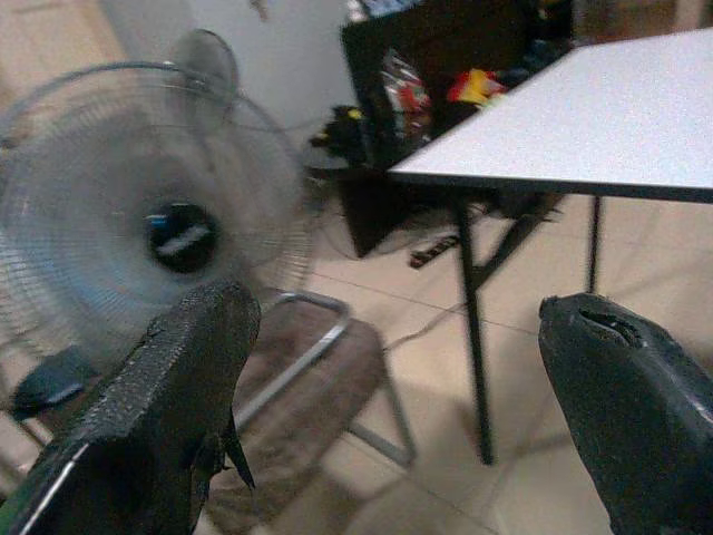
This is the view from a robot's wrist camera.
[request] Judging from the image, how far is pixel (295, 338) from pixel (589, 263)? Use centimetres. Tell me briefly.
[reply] Pixel (295, 338) and pixel (589, 263) sit about 76.2 centimetres from each other.
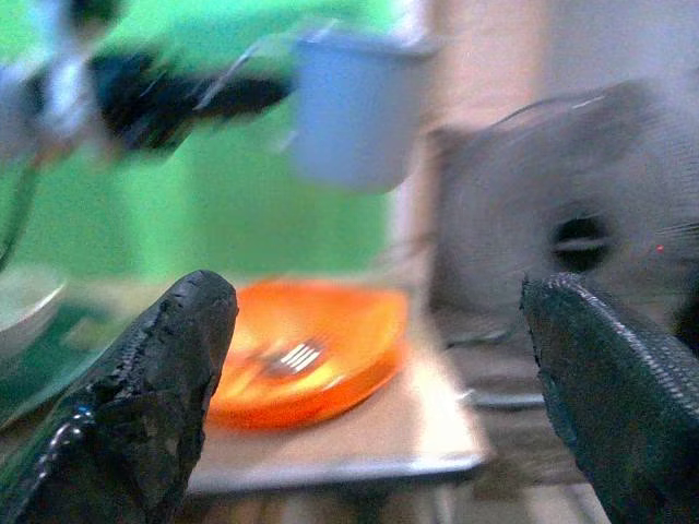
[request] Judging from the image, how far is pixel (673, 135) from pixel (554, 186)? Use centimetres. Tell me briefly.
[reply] Pixel (673, 135) and pixel (554, 186) sit about 17.5 centimetres from each other.
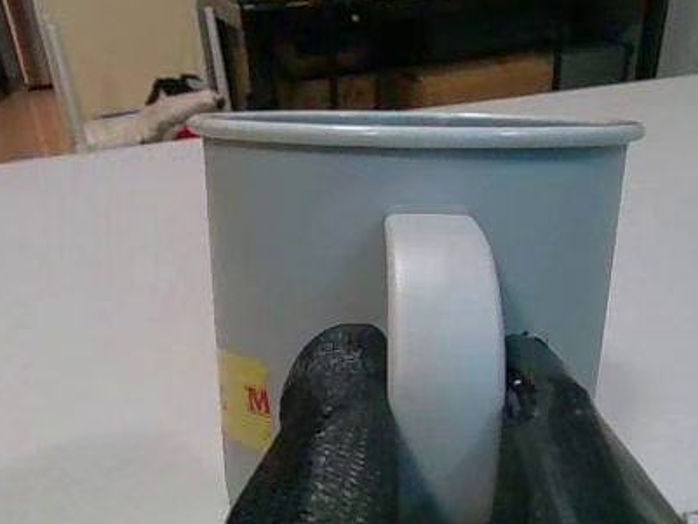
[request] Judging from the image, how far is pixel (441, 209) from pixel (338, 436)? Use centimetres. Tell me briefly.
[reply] Pixel (441, 209) and pixel (338, 436) sit about 4.5 centimetres from each other.
